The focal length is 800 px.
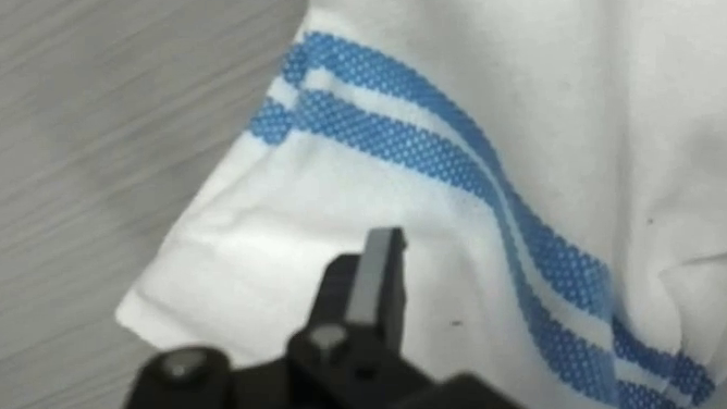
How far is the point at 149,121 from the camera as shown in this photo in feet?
0.701

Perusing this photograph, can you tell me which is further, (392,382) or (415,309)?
(415,309)

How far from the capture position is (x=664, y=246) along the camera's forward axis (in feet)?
0.542

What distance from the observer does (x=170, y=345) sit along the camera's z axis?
0.677 ft

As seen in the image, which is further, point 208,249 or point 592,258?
point 208,249

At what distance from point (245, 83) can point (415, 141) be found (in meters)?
0.053

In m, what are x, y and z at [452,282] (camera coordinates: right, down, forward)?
(0.020, 0.018, 0.181)

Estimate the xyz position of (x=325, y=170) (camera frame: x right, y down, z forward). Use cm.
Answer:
(-0.8, -0.8, 17.7)

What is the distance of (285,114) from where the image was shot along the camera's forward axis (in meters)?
0.178

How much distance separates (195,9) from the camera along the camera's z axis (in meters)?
0.197

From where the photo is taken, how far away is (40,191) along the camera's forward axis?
0.762 feet

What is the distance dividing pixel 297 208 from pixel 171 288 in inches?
1.52

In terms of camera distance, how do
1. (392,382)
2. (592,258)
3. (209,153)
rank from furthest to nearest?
(209,153), (592,258), (392,382)

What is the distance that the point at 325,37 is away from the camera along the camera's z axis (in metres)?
0.169

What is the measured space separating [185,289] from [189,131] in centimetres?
4.2

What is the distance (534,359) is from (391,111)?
6.0 cm

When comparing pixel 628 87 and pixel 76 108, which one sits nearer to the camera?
pixel 628 87

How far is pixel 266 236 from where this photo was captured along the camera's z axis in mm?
189

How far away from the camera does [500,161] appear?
0.155 m

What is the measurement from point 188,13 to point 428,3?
0.237ft

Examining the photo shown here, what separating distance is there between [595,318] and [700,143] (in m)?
0.041

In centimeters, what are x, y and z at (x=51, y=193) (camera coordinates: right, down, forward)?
(-8.4, -0.3, 23.1)

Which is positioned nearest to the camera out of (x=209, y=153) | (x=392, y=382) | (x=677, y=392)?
(x=392, y=382)
